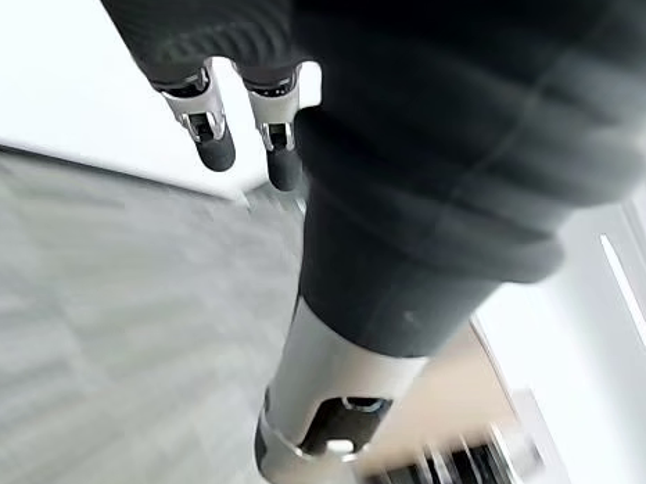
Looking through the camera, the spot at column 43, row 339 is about 0.830 meters away.
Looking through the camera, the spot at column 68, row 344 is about 0.871 meters away.
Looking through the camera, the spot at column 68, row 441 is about 0.770 meters away.
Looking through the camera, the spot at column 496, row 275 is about 0.064 meters away.
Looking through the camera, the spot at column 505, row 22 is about 0.047 meters away.
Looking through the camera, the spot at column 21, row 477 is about 0.670 meters away.
